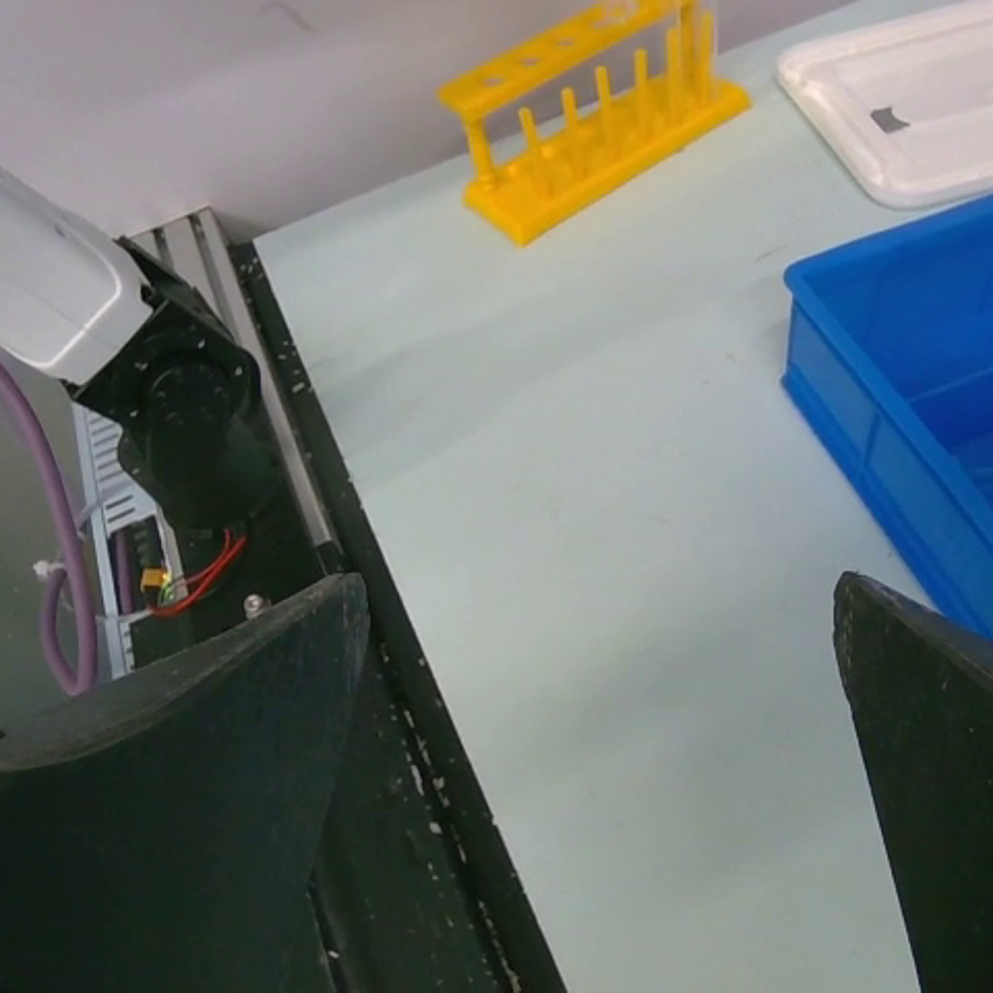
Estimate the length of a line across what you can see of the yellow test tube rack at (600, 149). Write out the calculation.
Real span ≈ 20.9 cm
Edges: (474, 170), (714, 40)
Span in the image = √((714 - 474)² + (170 - 40)²) = 273 px
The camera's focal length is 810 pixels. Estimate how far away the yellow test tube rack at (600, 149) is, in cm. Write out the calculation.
Distance = focal length · real span / span in the image = 810 · 20.9 / 273 = 62.0 cm
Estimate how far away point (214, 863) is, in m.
0.09
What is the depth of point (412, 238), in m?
0.60
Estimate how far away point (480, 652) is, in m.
0.41
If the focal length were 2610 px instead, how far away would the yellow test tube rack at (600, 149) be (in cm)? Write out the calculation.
Distance = focal length · real span / span in the image = 2610 · 20.9 / 273 = 199.8 cm
